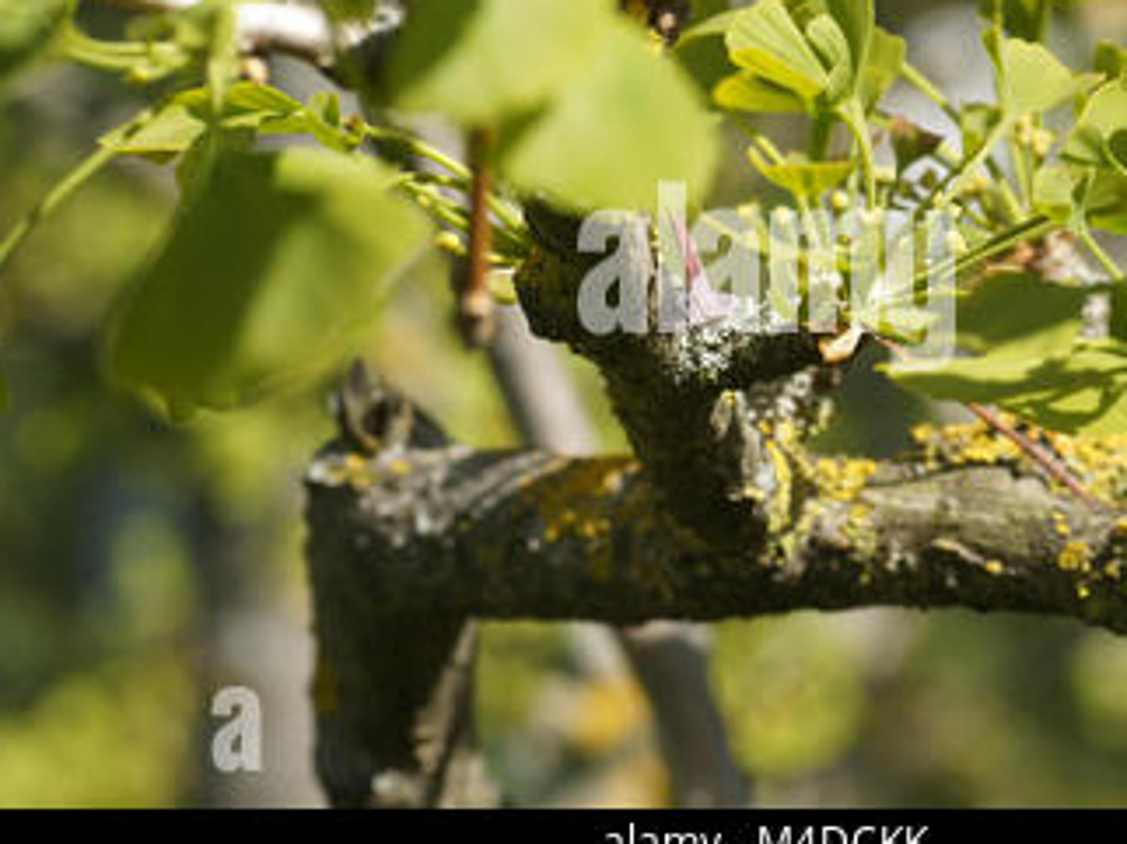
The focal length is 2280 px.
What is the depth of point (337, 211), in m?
0.352
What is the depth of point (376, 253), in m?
0.351
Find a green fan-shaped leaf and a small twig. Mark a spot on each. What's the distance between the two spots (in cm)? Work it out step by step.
Green fan-shaped leaf: at (260, 278), depth ≈ 35.3 cm
Small twig: at (477, 243), depth ≈ 37.9 cm
Gap across the image ≈ 3.1 cm
Depth gap = 37.9 − 35.3 = 2.6 cm
Distance = √(gap across the image² + depth gap²) = √(3.1² + 2.6²) = 4.0 cm
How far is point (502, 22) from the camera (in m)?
0.329
